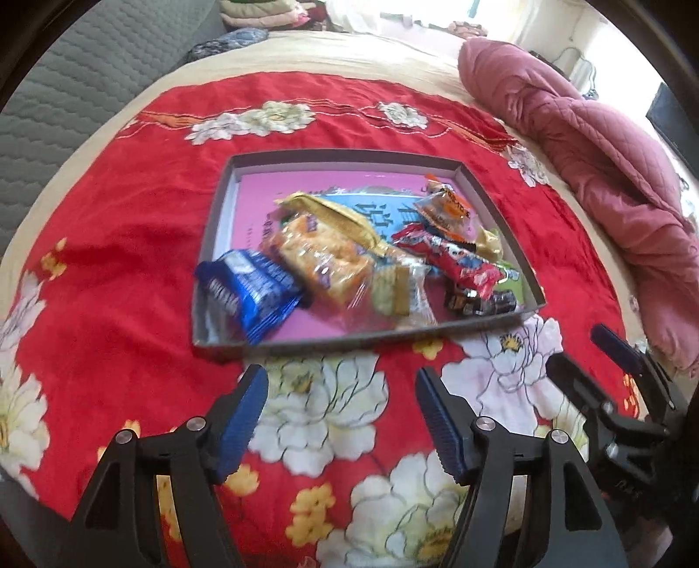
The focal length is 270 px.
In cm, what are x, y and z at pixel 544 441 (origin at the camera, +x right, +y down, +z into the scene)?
(6.8, 4.8, 6.3)

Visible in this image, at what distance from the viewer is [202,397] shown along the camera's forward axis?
16.0 cm

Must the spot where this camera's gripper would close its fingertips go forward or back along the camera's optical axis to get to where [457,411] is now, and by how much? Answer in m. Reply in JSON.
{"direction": "back", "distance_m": 0.049}

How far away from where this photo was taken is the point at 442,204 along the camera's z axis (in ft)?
0.820

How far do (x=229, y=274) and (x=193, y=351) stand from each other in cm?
6.5

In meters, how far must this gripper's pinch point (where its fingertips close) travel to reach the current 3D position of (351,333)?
0.073

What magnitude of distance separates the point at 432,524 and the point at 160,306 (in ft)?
0.892

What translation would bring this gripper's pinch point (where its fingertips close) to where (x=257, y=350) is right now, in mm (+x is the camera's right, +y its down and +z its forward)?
(-56, -2, 37)

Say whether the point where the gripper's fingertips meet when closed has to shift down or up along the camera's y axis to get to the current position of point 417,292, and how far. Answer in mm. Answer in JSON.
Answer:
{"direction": "up", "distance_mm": 39}

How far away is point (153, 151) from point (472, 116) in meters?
0.591

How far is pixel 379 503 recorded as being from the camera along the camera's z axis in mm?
142

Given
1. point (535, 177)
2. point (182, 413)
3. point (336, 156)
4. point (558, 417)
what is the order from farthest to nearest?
point (535, 177) → point (336, 156) → point (558, 417) → point (182, 413)

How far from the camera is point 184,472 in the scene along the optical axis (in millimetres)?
51

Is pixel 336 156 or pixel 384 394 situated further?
pixel 336 156

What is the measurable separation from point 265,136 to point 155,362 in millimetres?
324

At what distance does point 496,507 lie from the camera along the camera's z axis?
0.136 feet

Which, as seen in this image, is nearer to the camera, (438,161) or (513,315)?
(513,315)

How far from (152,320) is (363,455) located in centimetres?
19.4

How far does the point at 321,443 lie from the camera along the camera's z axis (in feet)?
0.537

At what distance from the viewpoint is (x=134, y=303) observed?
18.5 centimetres

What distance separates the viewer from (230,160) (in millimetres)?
253

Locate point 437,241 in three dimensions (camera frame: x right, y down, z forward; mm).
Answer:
(80, -50, 217)

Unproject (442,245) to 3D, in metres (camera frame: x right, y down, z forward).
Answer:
(0.082, -0.045, 0.212)

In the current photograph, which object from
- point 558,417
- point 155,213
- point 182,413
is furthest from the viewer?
point 155,213

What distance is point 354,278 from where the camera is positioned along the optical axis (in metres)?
0.193

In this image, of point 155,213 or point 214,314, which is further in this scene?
point 155,213

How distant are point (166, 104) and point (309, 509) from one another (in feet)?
2.230
